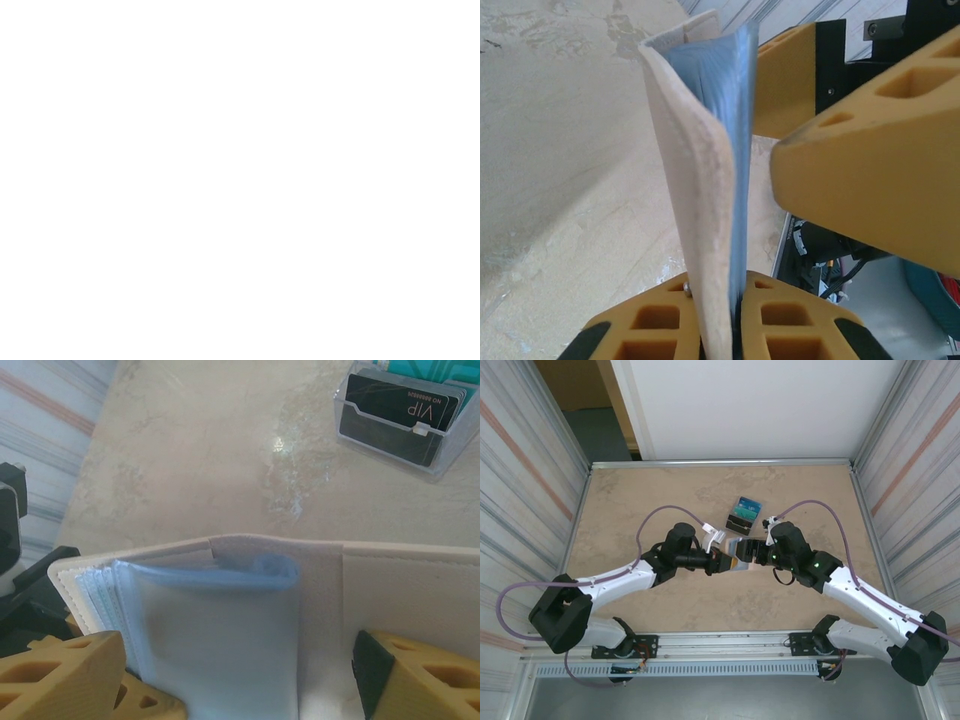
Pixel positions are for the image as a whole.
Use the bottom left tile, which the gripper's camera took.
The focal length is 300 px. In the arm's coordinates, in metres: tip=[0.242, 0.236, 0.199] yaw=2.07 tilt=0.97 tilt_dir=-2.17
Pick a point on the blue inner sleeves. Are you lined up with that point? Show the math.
Blue inner sleeves: at (217, 638)
Where the gripper would land if it went straight down: (246, 644)
Error right in the image ≈ -0.010 m
Error up in the image ≈ 0.003 m
Image right, in the arm's axes = (cos(yaw), sin(yaw)) = (cos(2.07), sin(2.07)) = (-0.479, 0.878)
Image up, in the arm's axes = (-sin(yaw), cos(yaw)) = (-0.878, -0.479)
Move = error right × image right + error up × image up = -0.010 × (-0.479, 0.878) + 0.003 × (-0.878, -0.479) = (0.002, -0.010) m
Target = tip + move = (0.242, 0.236) + (0.002, -0.010) = (0.244, 0.226) m
Length of the move = √(0.002² + (-0.010)²) = 0.010 m
Lined up (within 0.02 m)? 0.010 < 0.02, so yes
